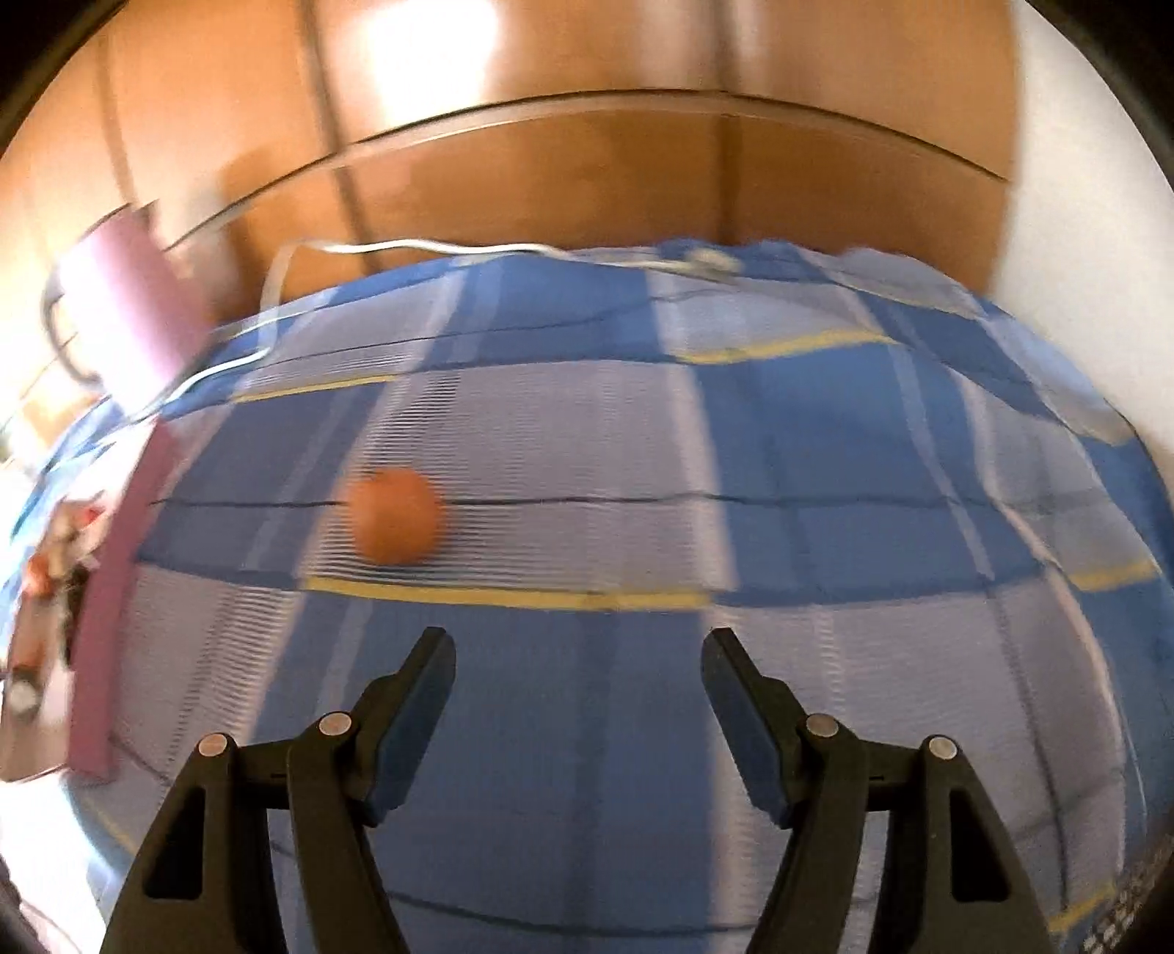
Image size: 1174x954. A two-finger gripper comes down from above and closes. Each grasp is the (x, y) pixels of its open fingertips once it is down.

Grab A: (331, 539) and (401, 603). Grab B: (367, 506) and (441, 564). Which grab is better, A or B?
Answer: B

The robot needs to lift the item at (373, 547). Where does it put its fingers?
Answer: [[318, 560], [492, 495]]

